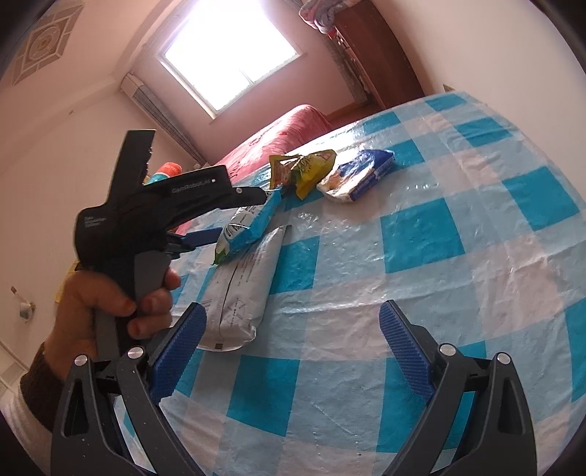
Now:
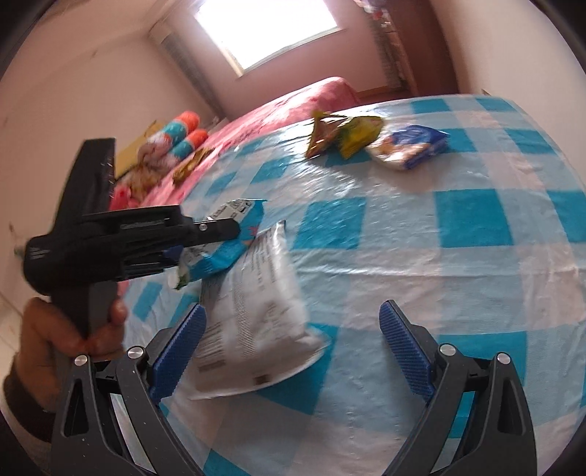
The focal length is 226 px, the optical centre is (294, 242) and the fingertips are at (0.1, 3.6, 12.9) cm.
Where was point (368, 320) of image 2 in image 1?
[324, 352]
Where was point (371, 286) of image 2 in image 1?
[324, 321]
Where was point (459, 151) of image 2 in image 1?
[406, 167]
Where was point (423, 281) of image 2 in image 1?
[369, 309]
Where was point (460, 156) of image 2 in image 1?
[407, 171]
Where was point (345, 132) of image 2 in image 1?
[297, 173]
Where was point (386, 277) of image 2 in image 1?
[336, 311]
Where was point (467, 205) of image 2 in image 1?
[414, 222]
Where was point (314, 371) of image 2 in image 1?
[283, 400]
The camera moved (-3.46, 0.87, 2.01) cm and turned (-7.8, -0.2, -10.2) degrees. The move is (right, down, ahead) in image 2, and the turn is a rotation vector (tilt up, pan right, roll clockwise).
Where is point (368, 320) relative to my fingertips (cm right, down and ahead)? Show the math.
Same point in image 1: (324, 352)
Lens distortion: too large to triangulate
Depth by eye ≈ 11.9 cm
Right of the camera ≈ 4.2 cm
Down from the camera ≈ 4.4 cm
Offset = (right, down, depth) − fingertips = (4.2, 4.4, 11.9) − (0.1, 3.6, 12.9) = (4.1, 0.8, -1.0) cm
Between the fingers? maybe
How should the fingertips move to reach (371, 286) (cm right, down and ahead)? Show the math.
Same point in image 1: (324, 321)
Lens distortion: small
Without the rotation = (324, 321) rotated by (7.8, 0.2, 10.2) degrees = (312, 292)
Parallax in x = 312 − 371 = -59 px
Pixels from centre = 312 − 294 = 18 px
Depth = (focal length × move right − pixels from centre × move ahead) ÷ parallax = (226 × (-3.46) − 18 × 2.01) ÷ (-59) = (-781.96 − 36.18) ÷ (-59) = -818.14 ÷ (-59) = 13.9 cm
Right of the camera ≈ 4.9 cm
Down from the camera ≈ 2.8 cm
Offset = (right, down, depth) − fingertips = (4.9, 2.8, 13.9) − (0.1, 3.6, 12.9) = (4.8, -0.8, 1.0) cm
Between the fingers? maybe
